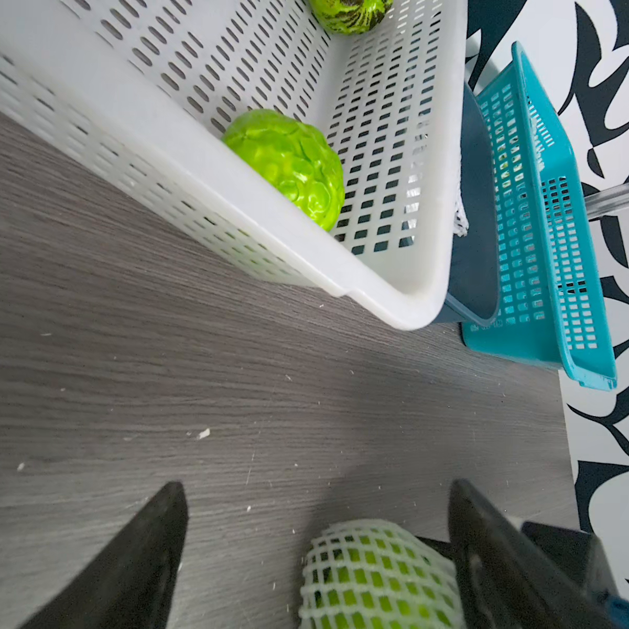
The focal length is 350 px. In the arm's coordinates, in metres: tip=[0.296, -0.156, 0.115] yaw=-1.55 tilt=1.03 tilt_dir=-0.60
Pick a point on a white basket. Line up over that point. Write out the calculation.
White basket: at (68, 64)
Going straight down, the gripper lands at: (163, 469)
Gap right in the picture: about -0.071 m
Gap up in the picture: about 0.083 m
Picture right, in the arm's axes = (cos(yaw), sin(yaw)) = (cos(-1.55), sin(-1.55)) = (0.021, -1.000)
Picture up, in the arm's axes = (-sin(yaw), cos(yaw)) = (1.000, 0.021)
Move = gap right * picture right + gap up * picture up = -0.071 * (0.021, -1.000) + 0.083 * (1.000, 0.021) = (0.082, 0.073) m
Goal = tip + move = (0.296, -0.156) + (0.082, 0.073) = (0.378, -0.083) m
Length of the move = sqrt(0.082^2 + 0.073^2) = 0.110 m
Lined up to begin with (within 0.02 m)? 0.110 >= 0.02, so no
